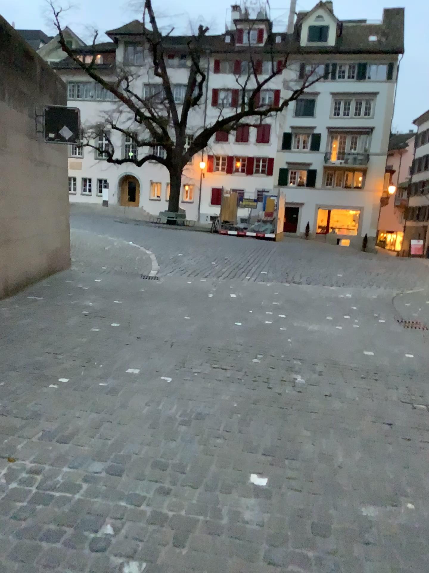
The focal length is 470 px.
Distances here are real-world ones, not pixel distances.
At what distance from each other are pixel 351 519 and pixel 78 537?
1233 mm

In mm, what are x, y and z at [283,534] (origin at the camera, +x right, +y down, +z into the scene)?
(305, 1106, 2051)

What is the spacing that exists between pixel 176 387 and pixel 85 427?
0.97 meters

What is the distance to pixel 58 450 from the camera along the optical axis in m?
2.52

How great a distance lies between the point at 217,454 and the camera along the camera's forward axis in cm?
267

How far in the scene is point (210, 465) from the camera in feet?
8.34

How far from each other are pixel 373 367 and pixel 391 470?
2074mm

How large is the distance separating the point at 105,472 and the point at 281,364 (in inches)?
96.5

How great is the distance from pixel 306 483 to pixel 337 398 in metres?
1.39

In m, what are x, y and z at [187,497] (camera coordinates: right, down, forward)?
(-0.12, 1.03, 2.25)

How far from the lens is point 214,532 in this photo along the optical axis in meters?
2.02

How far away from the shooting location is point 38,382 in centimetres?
344

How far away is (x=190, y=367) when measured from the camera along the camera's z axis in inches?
164

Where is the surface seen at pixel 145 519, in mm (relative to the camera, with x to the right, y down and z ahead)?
(-297, 1038, 2051)

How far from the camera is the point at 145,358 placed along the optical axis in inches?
167

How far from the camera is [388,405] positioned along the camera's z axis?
3.75m

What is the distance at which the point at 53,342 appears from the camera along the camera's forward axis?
4.41m
